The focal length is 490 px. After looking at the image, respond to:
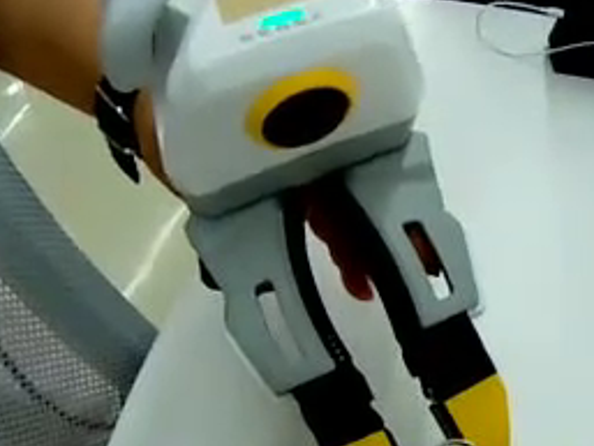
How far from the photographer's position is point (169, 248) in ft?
4.675

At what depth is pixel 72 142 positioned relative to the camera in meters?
1.910

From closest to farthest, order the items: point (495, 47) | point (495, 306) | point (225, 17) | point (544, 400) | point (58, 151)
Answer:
point (225, 17)
point (544, 400)
point (495, 306)
point (495, 47)
point (58, 151)

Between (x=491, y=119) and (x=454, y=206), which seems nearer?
(x=454, y=206)

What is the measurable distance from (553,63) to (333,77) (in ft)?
1.402

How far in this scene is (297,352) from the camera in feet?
0.491

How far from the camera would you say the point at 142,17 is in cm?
11.1

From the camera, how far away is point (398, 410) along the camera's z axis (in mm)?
217

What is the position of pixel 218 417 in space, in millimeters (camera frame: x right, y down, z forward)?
(-44, 94, 230)

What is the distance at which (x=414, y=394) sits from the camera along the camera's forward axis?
221 millimetres

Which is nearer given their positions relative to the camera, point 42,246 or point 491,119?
point 42,246

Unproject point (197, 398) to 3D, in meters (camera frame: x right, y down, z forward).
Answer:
(-0.056, 0.088, 0.239)

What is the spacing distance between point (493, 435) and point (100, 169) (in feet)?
6.012

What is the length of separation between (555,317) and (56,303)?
270 millimetres

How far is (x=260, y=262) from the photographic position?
152mm

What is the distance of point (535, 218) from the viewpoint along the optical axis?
0.290 m

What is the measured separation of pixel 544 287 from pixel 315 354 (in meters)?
0.173

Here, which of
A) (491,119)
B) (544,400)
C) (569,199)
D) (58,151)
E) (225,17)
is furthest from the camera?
(58,151)

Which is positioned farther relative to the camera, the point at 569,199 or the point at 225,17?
the point at 569,199

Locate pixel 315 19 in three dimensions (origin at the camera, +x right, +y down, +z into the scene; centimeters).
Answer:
(0.2, -4.5, 10.3)

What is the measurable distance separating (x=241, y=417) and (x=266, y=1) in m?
0.190

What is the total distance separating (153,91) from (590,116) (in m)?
0.383

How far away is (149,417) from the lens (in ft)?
0.769
